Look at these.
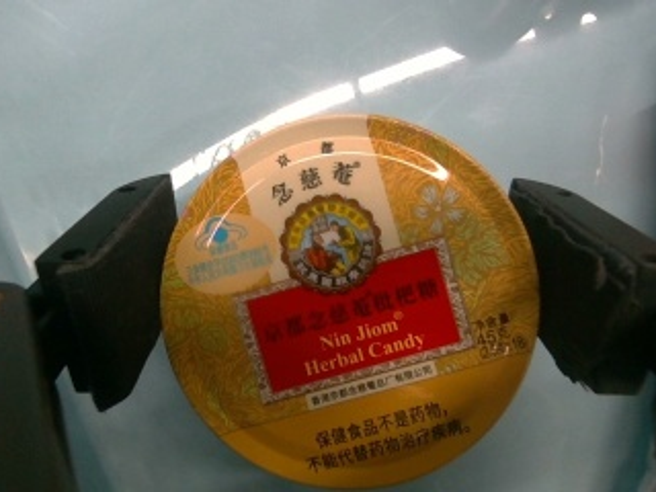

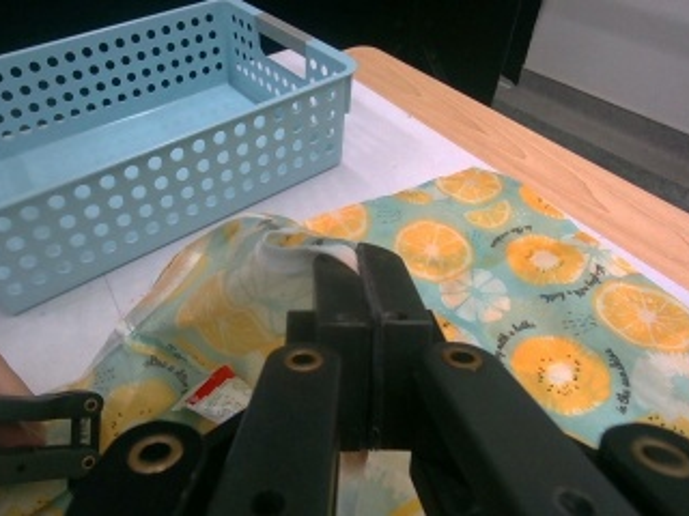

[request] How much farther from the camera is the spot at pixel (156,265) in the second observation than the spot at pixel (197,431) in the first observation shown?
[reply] 0.205 m
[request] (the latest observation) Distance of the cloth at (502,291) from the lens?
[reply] 0.291 m
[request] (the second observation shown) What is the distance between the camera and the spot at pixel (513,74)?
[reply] 1.774 m
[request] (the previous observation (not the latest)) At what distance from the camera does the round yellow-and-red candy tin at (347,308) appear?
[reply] 0.073 m
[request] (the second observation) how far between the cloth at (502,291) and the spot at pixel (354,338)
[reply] 0.231 m
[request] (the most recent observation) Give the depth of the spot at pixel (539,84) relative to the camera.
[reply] 1.713 m
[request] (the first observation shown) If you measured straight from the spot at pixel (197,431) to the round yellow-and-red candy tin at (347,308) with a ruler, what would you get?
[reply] 0.060 m
